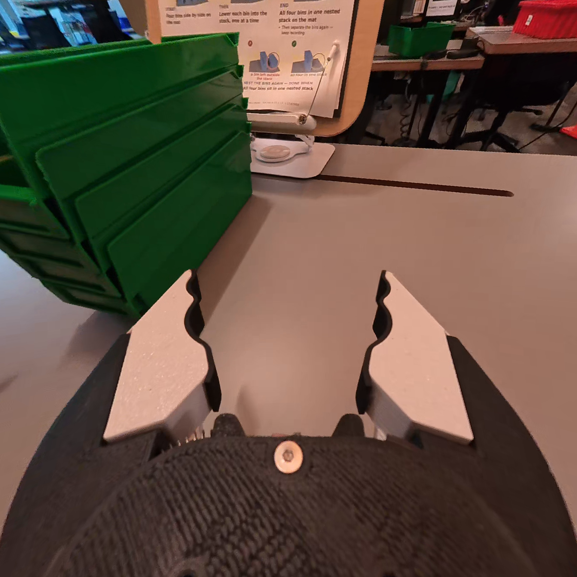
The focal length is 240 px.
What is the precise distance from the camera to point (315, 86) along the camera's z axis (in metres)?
0.321

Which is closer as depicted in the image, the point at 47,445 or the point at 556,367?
the point at 47,445

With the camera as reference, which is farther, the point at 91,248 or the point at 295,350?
the point at 295,350

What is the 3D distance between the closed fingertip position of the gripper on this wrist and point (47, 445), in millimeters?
123

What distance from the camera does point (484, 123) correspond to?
2486 millimetres

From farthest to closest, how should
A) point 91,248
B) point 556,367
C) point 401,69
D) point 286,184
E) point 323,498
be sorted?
point 401,69, point 286,184, point 556,367, point 91,248, point 323,498

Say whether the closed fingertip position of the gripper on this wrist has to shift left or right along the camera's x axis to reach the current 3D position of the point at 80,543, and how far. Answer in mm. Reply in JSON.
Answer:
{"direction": "left", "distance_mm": 34}

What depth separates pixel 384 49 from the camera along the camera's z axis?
1.444 meters

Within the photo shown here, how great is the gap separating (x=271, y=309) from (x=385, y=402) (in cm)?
19.4

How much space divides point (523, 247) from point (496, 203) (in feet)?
0.329

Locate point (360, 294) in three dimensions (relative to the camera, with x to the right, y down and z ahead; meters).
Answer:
(0.078, 0.006, 0.261)

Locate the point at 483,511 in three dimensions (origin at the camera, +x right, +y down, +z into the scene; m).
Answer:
(0.036, 0.041, 0.044)

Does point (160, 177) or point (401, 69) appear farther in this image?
point (401, 69)

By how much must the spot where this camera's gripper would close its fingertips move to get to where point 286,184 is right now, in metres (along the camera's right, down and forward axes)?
(-0.004, -0.171, 0.279)

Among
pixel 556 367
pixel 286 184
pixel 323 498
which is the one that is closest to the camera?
pixel 323 498

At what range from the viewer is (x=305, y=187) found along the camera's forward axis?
420 millimetres

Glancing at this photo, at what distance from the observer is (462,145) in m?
2.127

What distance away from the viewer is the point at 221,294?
0.890 ft

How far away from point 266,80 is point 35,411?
45.5 cm

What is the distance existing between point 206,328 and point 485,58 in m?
1.757

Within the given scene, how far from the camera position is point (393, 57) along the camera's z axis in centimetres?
124.8

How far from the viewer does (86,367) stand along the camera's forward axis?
221 millimetres

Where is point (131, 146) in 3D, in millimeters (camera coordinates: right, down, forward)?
(-114, -103, 175)

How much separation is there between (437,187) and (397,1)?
2.539 meters

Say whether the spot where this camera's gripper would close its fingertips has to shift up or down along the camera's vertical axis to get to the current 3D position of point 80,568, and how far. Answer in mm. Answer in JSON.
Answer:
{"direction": "down", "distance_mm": 57}

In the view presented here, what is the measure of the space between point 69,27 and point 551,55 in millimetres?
5634

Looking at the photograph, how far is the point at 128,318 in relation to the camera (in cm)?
25.5
